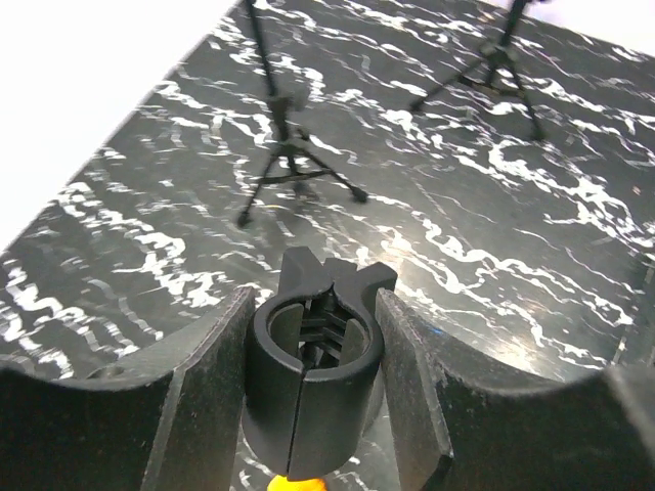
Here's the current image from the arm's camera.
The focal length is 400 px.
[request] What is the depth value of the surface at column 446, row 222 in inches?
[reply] 19.3
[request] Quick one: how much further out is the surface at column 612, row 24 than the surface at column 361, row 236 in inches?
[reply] 2.9
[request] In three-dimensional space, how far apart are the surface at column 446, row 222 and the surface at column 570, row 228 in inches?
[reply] 5.7
